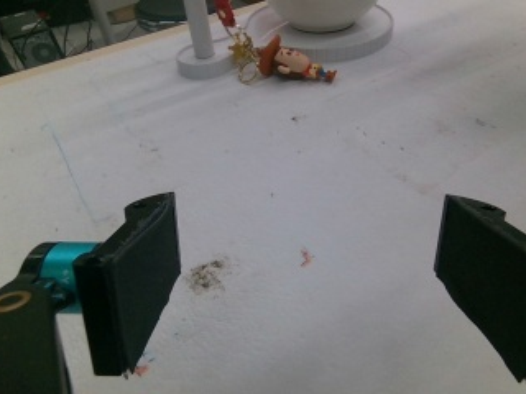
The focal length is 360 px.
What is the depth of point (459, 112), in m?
0.31
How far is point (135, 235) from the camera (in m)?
0.08
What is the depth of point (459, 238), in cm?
9.5
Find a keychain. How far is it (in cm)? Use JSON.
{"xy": [276, 59], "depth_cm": 34.3}
